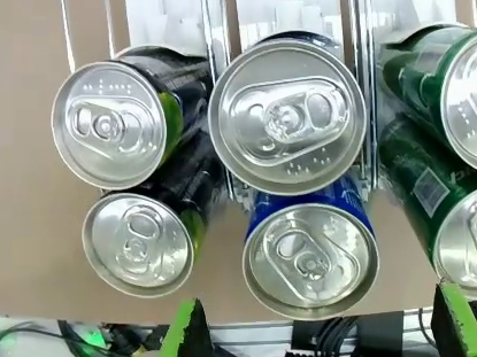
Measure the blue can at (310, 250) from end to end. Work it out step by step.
Actual size ≈ 5.0 cm
Opposite edges: (242, 265), (375, 238)
Size in the image = √((375 - 242)² + (265 - 238)²) = 136 px
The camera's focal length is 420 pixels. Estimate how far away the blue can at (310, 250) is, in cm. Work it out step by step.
Depth = focal length × actual size / size in the image = 420 × 5.0 / 136 = 15.4 cm
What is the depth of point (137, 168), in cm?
15.9
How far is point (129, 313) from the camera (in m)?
0.344
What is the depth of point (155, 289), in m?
0.179
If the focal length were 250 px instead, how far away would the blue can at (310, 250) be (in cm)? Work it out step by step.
Depth = focal length × actual size / size in the image = 250 × 5.0 / 136 = 9.2 cm
